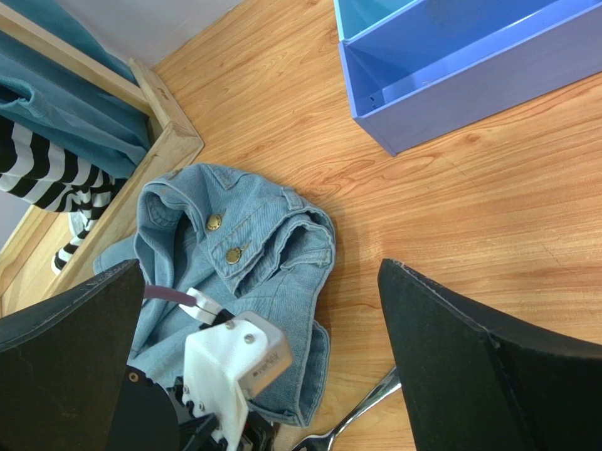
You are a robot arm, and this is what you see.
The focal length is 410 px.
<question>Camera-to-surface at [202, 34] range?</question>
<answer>Somewhere near 24.1in.</answer>
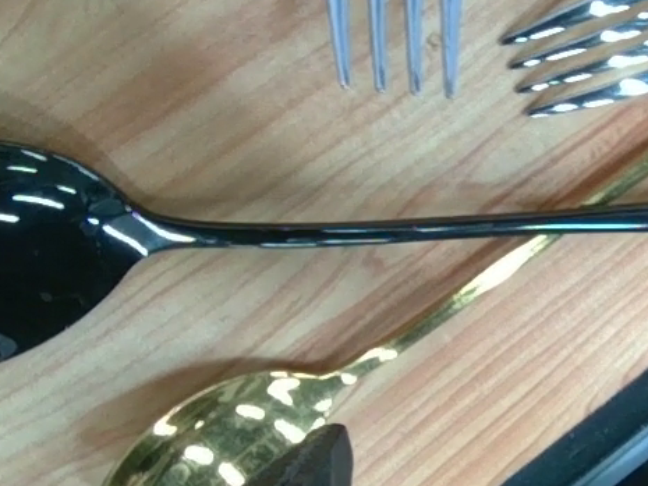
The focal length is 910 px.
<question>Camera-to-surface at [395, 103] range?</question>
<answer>Somewhere near 6.8in.</answer>
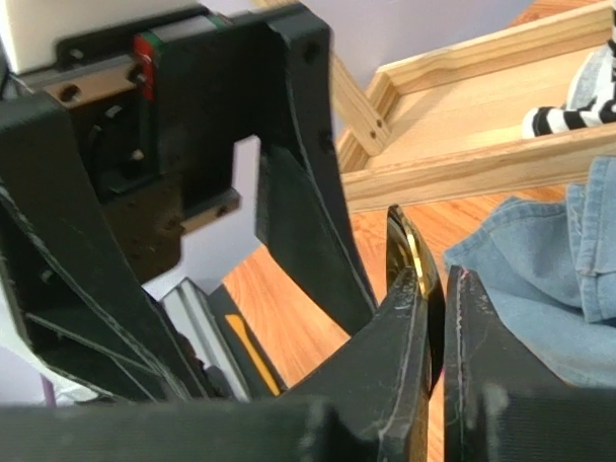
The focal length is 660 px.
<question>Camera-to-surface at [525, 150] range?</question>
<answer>Somewhere near 23.6in.</answer>
